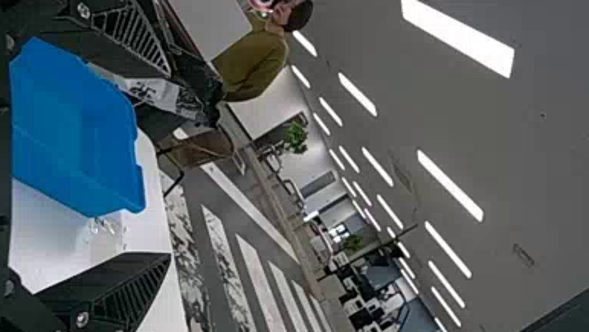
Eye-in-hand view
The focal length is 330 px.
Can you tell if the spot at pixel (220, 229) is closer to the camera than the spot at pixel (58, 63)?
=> no
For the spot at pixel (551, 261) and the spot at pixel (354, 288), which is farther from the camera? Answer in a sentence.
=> Checking the spot at pixel (551, 261) against the spot at pixel (354, 288), the farther from the camera turns out to be the spot at pixel (354, 288).
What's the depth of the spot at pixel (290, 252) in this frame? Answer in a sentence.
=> From the viewpoint of this photo, the spot at pixel (290, 252) is 22.2 ft away.
